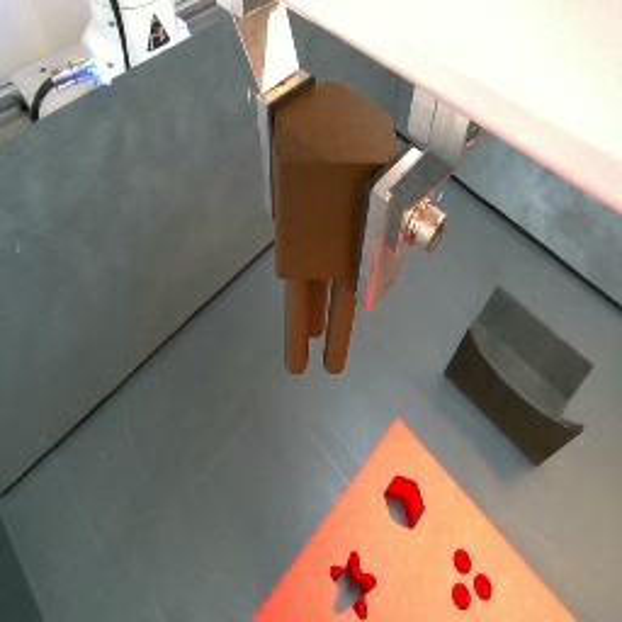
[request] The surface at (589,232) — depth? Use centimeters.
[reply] 49.4 centimetres
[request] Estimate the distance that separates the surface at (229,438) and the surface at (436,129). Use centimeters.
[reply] 34.8 centimetres
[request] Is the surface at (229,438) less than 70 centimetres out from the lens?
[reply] Yes
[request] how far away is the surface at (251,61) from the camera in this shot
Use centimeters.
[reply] 12.6 centimetres
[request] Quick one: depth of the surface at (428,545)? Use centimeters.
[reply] 31.5 centimetres
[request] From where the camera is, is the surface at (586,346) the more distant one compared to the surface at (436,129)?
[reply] Yes
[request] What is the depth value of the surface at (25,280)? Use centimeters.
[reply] 36.1 centimetres
